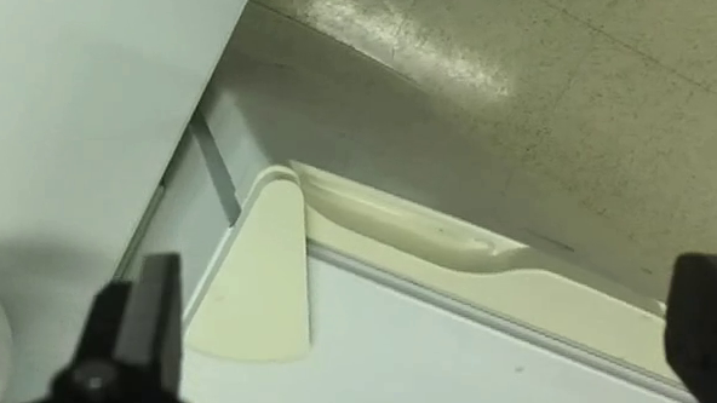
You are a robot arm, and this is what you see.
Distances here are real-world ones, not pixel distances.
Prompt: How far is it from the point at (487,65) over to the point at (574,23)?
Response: 18.2 cm

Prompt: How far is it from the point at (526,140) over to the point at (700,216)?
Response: 45.8 cm

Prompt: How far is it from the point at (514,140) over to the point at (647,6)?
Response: 34.8 cm

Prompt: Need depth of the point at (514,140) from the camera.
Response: 177.2 cm

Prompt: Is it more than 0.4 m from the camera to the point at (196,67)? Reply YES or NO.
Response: YES

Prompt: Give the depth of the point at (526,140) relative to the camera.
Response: 178.1 cm

